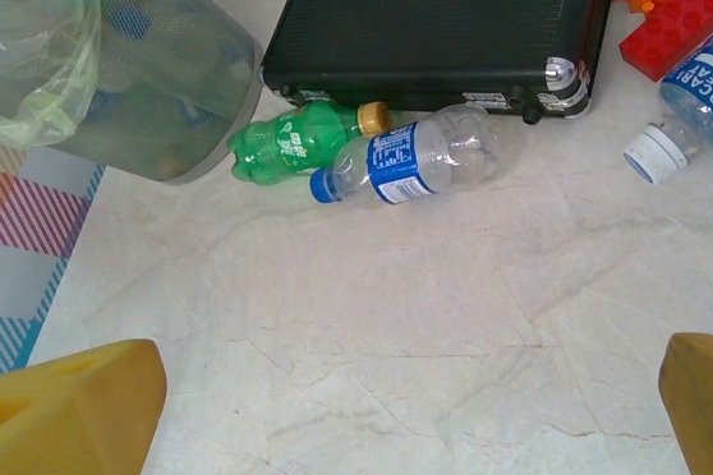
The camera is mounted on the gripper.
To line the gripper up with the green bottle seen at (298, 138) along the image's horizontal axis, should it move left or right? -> left
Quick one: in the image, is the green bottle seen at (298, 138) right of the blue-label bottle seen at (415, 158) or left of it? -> left
